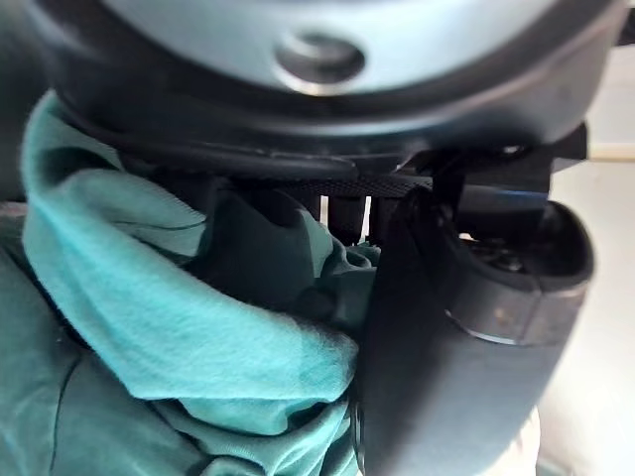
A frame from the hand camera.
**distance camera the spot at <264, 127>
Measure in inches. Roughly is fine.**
Somewhere near 2 inches.

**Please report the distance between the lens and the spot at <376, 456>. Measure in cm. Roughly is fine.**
7 centimeters.

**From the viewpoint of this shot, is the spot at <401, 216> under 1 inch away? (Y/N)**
N

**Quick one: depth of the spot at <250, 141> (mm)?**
Somewhere near 52 millimeters.

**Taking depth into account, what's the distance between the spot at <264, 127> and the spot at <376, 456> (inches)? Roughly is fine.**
roughly 3 inches

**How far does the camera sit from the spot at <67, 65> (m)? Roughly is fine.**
Roughly 0.04 meters.

